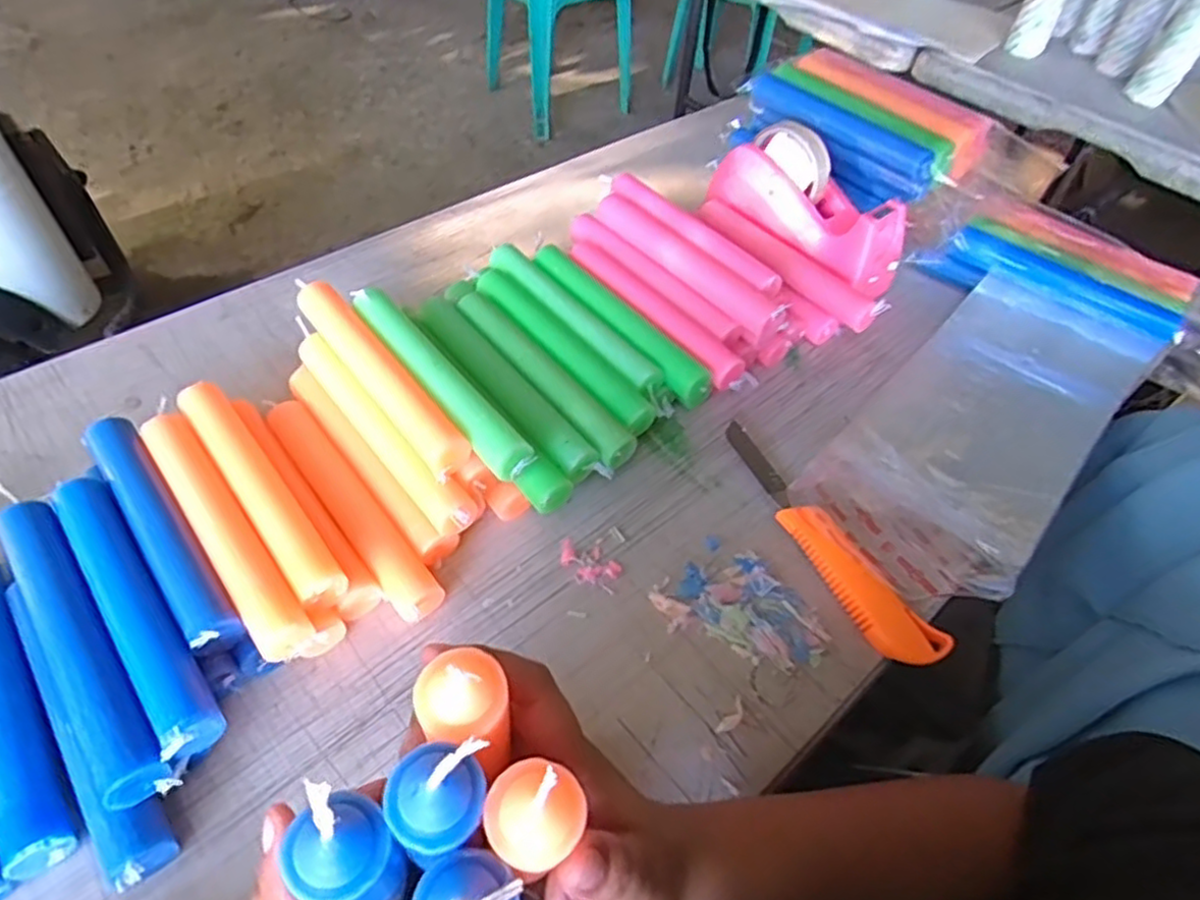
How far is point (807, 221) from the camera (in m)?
0.614
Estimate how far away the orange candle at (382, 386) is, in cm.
48.9
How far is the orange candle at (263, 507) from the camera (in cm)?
44.6
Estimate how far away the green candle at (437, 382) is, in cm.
48.6
